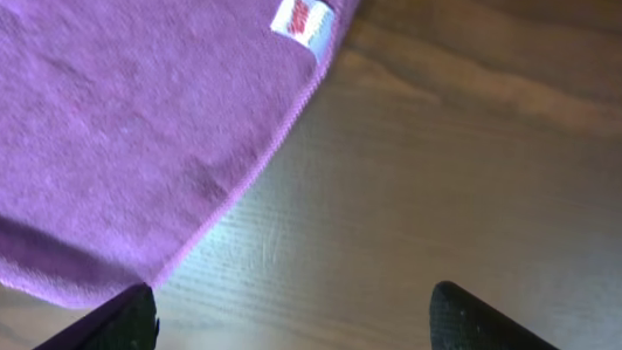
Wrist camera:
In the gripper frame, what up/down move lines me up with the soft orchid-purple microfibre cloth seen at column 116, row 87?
2.9 cm up
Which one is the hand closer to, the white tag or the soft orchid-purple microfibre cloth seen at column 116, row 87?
the white tag
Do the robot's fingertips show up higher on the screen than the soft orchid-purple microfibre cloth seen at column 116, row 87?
no
